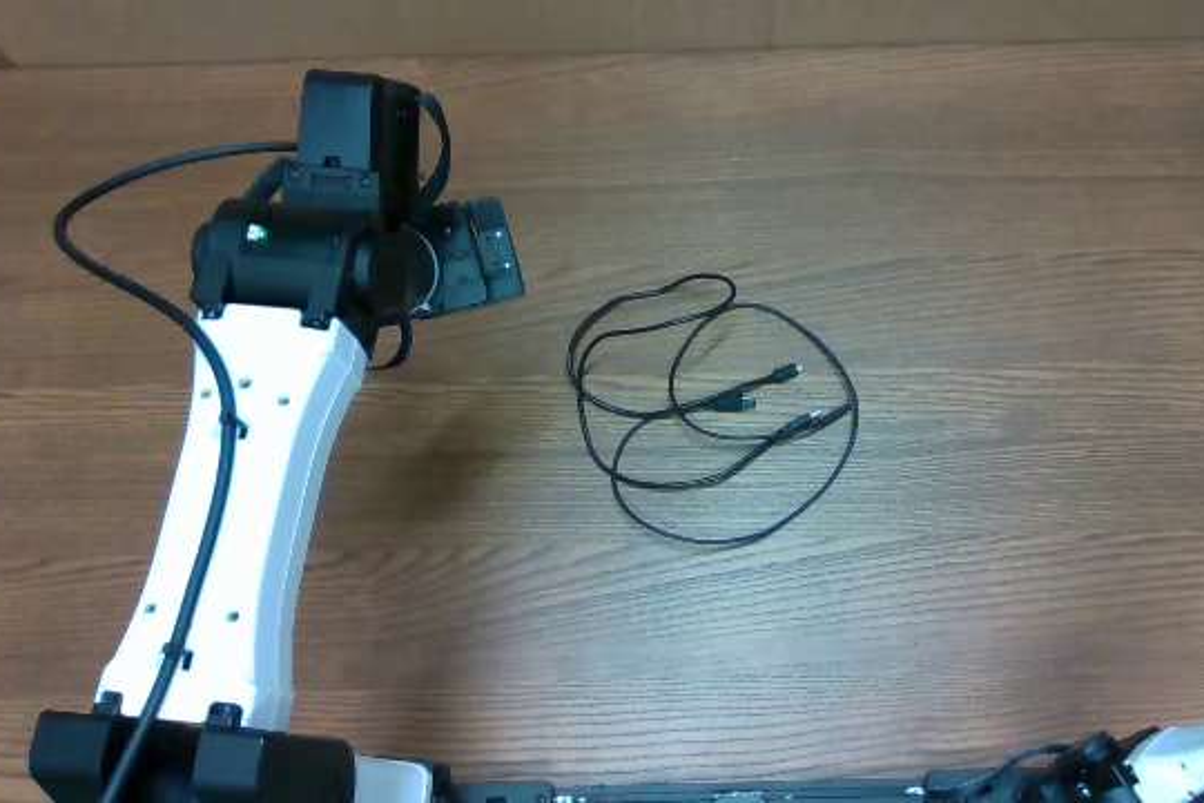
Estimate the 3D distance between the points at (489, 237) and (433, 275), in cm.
5.8
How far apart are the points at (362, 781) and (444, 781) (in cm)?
15.3
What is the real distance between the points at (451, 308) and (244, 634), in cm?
28.6
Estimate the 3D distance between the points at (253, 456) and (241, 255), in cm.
9.6
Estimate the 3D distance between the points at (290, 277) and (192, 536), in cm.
12.0
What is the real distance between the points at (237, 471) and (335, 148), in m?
0.181
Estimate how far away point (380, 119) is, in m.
0.529
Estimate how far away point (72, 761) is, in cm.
38.6
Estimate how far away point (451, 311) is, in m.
0.654
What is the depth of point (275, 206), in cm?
47.8
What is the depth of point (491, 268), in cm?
66.5
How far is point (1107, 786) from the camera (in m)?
0.679
